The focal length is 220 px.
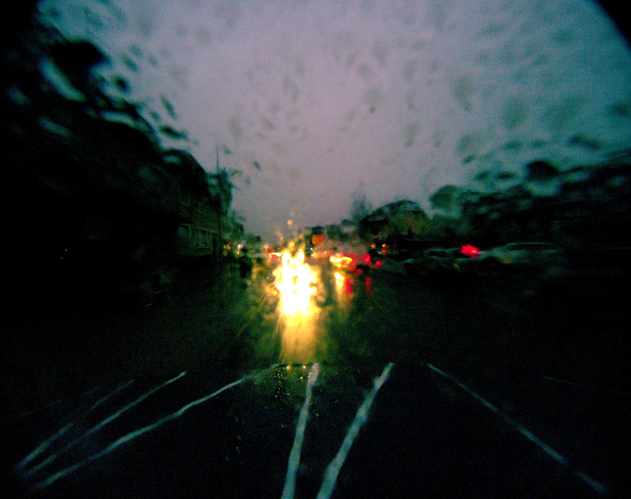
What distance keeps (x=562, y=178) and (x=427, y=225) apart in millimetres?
21678

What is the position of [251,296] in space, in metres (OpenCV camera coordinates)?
(-2.34, 1.60, 7.97)

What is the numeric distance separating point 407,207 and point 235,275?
137ft

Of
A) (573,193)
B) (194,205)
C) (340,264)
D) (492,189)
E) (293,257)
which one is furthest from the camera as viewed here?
(573,193)

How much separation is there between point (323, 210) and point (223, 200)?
33.2 metres

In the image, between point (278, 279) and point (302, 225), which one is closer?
point (278, 279)

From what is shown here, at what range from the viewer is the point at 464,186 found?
879 centimetres

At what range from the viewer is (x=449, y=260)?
34.0 feet

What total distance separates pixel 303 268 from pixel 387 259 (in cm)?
1206

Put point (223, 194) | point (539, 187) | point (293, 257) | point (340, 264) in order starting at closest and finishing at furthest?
point (223, 194)
point (340, 264)
point (293, 257)
point (539, 187)

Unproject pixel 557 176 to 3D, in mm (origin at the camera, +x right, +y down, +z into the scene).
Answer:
(30335, -9467, 27978)

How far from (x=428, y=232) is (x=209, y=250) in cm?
4327

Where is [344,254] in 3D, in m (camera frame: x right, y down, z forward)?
(1.79, 0.20, 14.47)

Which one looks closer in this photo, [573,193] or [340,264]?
[340,264]

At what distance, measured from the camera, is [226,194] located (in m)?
6.04

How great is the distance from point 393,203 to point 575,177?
27761 millimetres

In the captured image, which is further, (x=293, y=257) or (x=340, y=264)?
(x=293, y=257)

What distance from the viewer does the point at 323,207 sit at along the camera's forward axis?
125 feet

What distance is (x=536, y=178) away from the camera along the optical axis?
101ft

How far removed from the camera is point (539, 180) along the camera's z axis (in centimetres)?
3001

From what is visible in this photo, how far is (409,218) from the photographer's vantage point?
1817 inches

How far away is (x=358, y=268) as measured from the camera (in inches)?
525

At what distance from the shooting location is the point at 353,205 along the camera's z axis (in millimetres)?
22950
